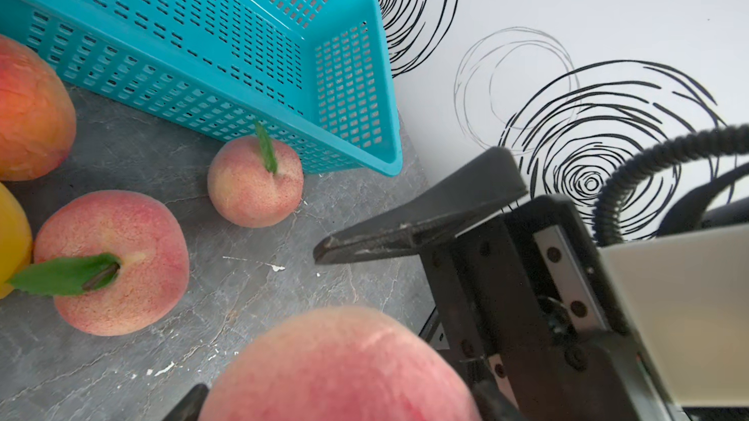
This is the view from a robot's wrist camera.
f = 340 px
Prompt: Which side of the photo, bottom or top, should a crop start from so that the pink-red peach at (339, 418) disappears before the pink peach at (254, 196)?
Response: bottom

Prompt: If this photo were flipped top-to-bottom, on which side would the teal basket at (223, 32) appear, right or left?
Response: left

